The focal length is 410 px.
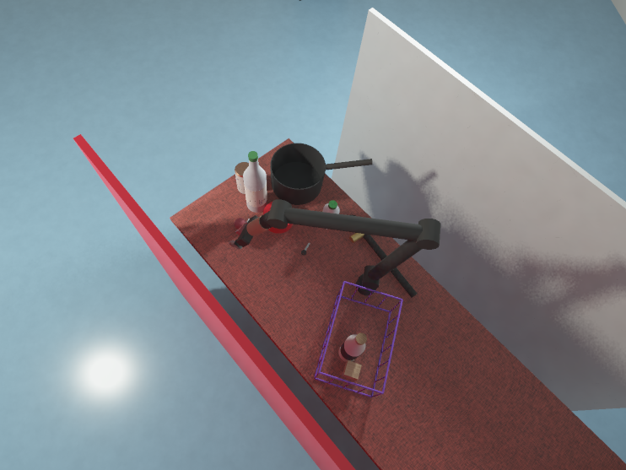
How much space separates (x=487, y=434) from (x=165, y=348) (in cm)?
144.3

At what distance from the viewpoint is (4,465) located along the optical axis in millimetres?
1737

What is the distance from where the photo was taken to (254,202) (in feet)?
4.756

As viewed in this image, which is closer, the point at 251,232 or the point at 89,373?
the point at 251,232

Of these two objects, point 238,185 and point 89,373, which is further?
point 89,373

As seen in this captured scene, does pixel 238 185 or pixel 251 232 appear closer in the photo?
pixel 251 232

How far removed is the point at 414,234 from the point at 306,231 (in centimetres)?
56.2

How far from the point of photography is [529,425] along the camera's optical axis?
50.53 inches

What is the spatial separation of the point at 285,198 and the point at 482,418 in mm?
967

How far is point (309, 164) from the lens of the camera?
1616mm

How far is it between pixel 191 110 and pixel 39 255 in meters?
1.208

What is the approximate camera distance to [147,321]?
2042mm

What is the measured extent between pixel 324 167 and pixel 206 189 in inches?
43.19

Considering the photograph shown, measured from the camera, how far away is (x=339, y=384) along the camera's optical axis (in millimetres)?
1288

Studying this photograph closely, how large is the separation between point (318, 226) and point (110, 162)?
1854 millimetres

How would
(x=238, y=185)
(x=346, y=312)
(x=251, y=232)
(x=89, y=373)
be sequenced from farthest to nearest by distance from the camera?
(x=89, y=373) > (x=238, y=185) > (x=346, y=312) > (x=251, y=232)

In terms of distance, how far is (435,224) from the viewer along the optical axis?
1.006m

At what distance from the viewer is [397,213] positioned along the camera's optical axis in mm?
2081

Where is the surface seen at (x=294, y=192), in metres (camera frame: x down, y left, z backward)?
(-0.150, 0.068, -1.464)

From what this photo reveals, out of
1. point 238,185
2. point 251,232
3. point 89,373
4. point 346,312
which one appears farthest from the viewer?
point 89,373

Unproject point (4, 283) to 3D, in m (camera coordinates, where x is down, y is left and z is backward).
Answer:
(0.242, 1.559, -2.063)

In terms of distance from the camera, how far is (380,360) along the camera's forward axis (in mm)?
1323

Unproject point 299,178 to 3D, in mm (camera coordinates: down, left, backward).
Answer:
(-218, 51, -1592)
